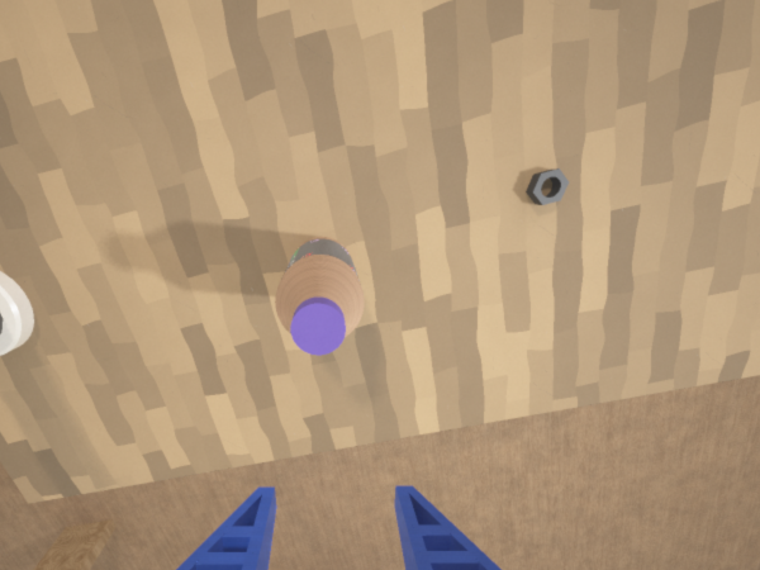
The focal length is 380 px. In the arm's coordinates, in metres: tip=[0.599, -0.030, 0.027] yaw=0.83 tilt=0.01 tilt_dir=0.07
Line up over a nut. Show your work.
Nut: at (555, 191)
Going straight down, the gripper lands at: (331, 344)
Error right in the picture ~ 0.195 m
Error up in the picture ~ 0.071 m
Picture right, in the arm's axes = (cos(yaw), sin(yaw)) = (cos(0.83), sin(0.83)) = (0.675, 0.738)
Picture up, in the arm's axes = (-sin(yaw), cos(yaw)) = (-0.738, 0.675)
Move = error right * picture right + error up * picture up = 0.195 * (0.675, 0.738) + 0.071 * (-0.738, 0.675) = (0.079, 0.192) m
Target = tip + move = (0.599, -0.030) + (0.079, 0.192) = (0.678, 0.162) m
Distance to move = sqrt(0.079**2 + 0.192**2) = 0.208 m
Lined up before moving (within 0.02 m)? 0.208 >= 0.02, so no
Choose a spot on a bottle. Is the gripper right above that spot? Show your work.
Bottle: at (319, 281)
Going straight down, the gripper lands at: (331, 344)
Error right in the picture ~ -0.006 m
Error up in the picture ~ 0.027 m
Picture right, in the arm's axes = (cos(yaw), sin(yaw)) = (cos(0.83), sin(0.83)) = (0.675, 0.738)
Picture up, in the arm's axes = (-sin(yaw), cos(yaw)) = (-0.738, 0.675)
Move = error right * picture right + error up * picture up = -0.006 * (0.675, 0.738) + 0.027 * (-0.738, 0.675) = (-0.024, 0.014) m
Target = tip + move = (0.599, -0.030) + (-0.024, 0.014) = (0.575, -0.016) m
Distance to move = sqrt((-0.024)**2 + 0.014**2) = 0.028 m
Lined up (within 0.02 m)? 0.028 >= 0.02, so no
